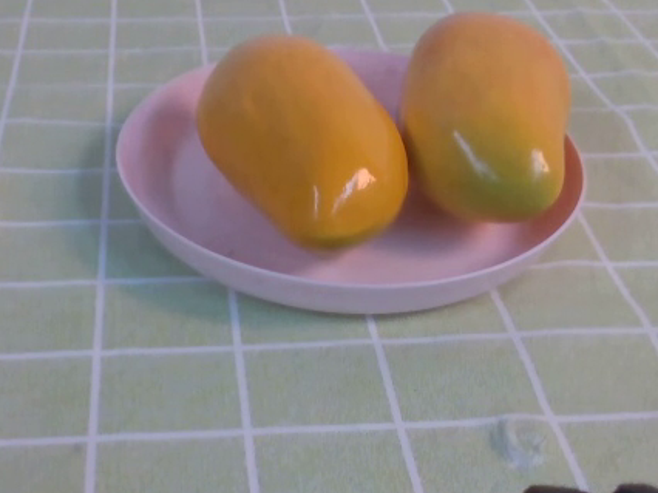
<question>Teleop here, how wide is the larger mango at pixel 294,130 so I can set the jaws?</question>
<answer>Somewhere near 6.3 centimeters.</answer>
